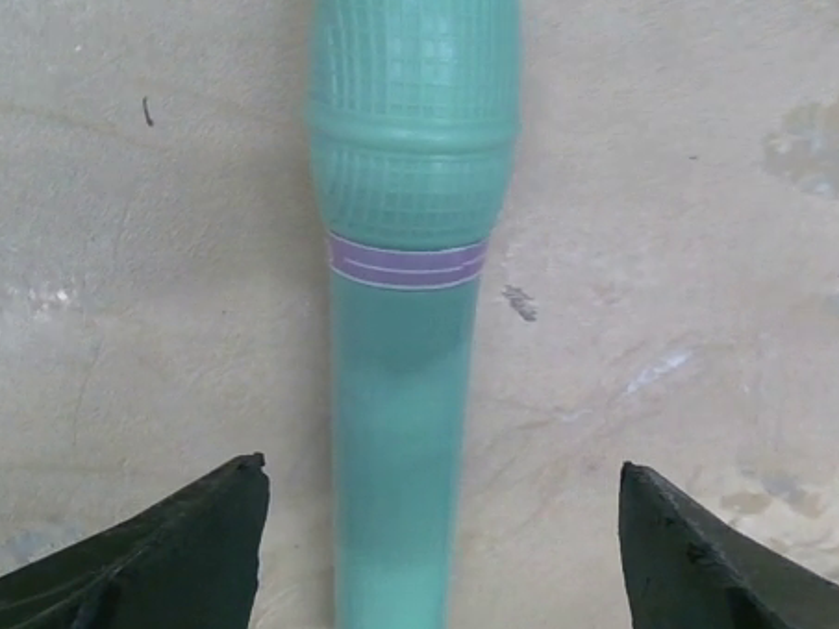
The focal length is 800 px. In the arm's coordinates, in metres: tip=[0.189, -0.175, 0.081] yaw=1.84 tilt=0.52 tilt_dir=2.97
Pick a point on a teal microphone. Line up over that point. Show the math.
Teal microphone: pixel (402, 322)
Where the gripper would land: (410, 392)
Offset right in the picture ≈ -0.002 m
Offset up in the picture ≈ 0.017 m
Picture right, in the arm's axes = (cos(yaw), sin(yaw)) = (cos(1.84), sin(1.84)) = (-0.266, 0.964)
Picture up, in the arm's axes = (-sin(yaw), cos(yaw)) = (-0.964, -0.266)
Move = offset right * picture right + offset up * picture up = -0.002 * (-0.266, 0.964) + 0.017 * (-0.964, -0.266) = (-0.016, -0.006) m
Target = tip + move = (0.189, -0.175) + (-0.016, -0.006) = (0.173, -0.181) m
Distance to move = sqrt((-0.016)^2 + (-0.006)^2) = 0.017 m
Lined up before the move (within 0.02 m)? 0.017 < 0.02, so yes
